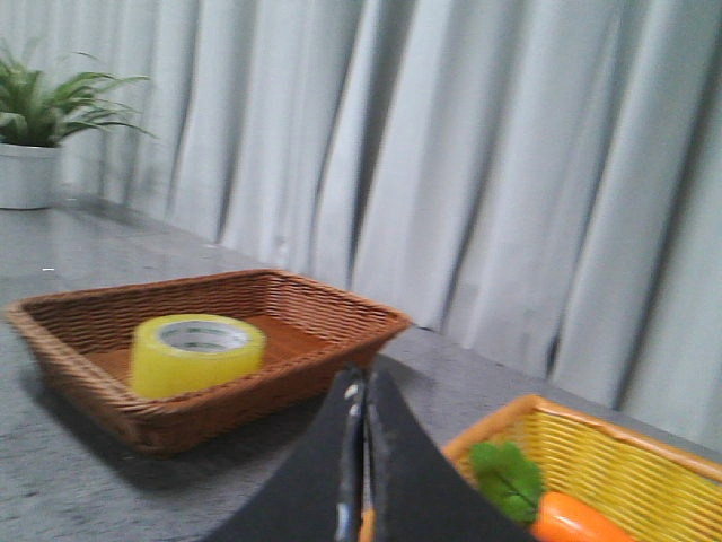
the point at (366, 282) camera range: 86.4 centimeters
the point at (571, 84) depth: 62.9 centimeters
depth excess of the point at (129, 22) over the point at (540, 32): 54.3 centimeters
Distance (the point at (426, 166), the point at (508, 127)): 11.8 centimeters
the point at (540, 32) to the point at (366, 282) dist: 42.3 centimeters
the point at (508, 127) distance from viewpoint: 70.9 centimeters
